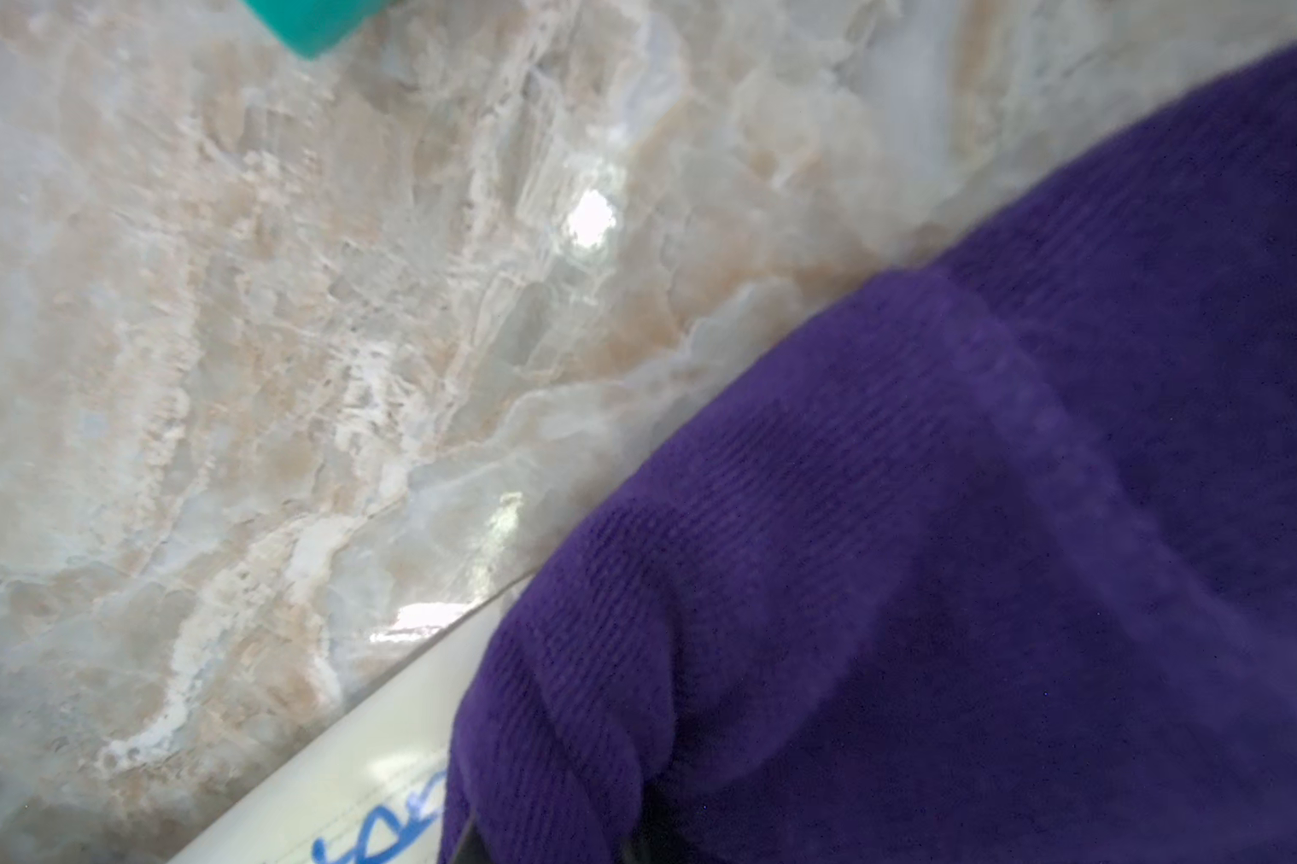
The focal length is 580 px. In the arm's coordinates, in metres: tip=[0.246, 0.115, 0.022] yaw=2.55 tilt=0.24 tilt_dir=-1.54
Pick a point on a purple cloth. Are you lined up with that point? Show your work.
Purple cloth: pixel (1161, 370)
Going straight down, the gripper lands at: (599, 730)
Gap right in the image ≈ 0.074 m
Gap up in the image ≈ 0.065 m
Image right, in the arm's axes = (cos(yaw), sin(yaw)) = (cos(2.55), sin(2.55)) = (-0.830, 0.558)
Image up, in the arm's axes = (-sin(yaw), cos(yaw)) = (-0.558, -0.830)
Move = gap right × image right + gap up × image up = 0.074 × (-0.830, 0.558) + 0.065 × (-0.558, -0.830) = (-0.098, -0.013) m
Target = tip + move = (0.246, 0.115) + (-0.098, -0.013) = (0.148, 0.102) m
Length of the move = √((-0.098)² + (-0.013)²) = 0.099 m
Lined up (within 0.02 m)? 0.099 ≥ 0.02, so no
